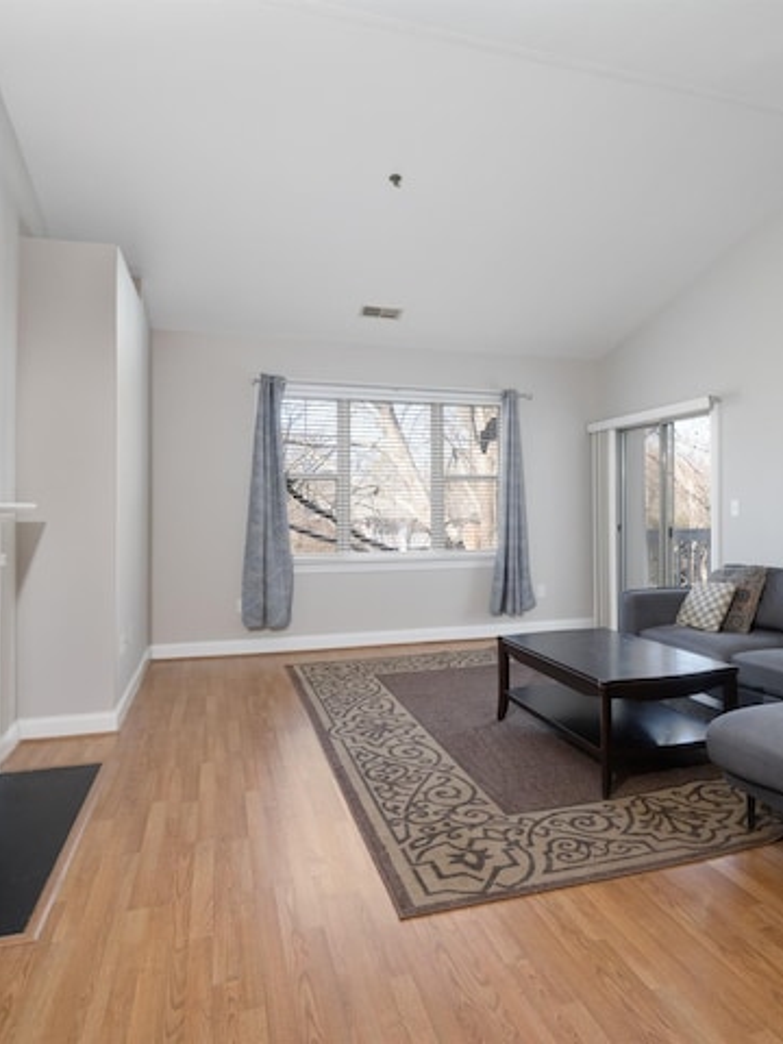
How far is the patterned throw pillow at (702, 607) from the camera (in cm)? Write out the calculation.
Opposite edges: (677, 624), (734, 585)
True size ≈ 40.6 cm
Apparent size = √((734 − 677)² + (624 − 585)²) = 69 px
Focal length ≈ 710 px
Depth = focal length × true size / apparent size = 710 × 40.6 / 69 = 417.8 cm
